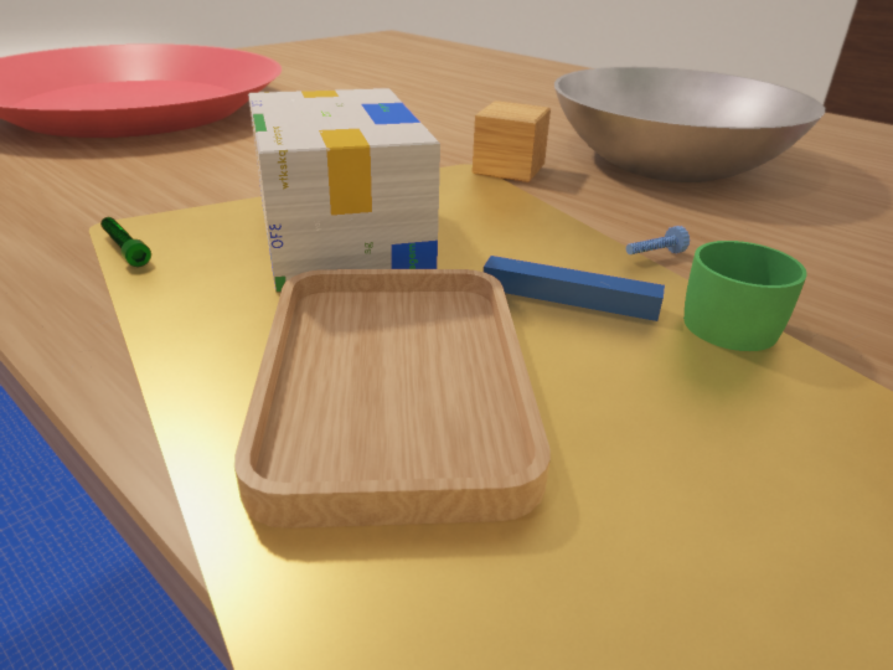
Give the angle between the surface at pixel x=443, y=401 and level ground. approximately 0°
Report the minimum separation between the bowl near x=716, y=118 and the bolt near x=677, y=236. approximately 0.077 m
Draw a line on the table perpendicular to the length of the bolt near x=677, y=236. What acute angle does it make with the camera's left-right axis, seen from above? approximately 63°
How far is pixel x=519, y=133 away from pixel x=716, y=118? approximately 0.198 m
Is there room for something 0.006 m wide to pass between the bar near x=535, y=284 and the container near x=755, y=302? yes
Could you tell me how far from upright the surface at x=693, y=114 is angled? approximately 44°
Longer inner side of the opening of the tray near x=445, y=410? approximately 0.129 m
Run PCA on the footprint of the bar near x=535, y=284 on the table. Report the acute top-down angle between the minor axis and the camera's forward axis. approximately 18°
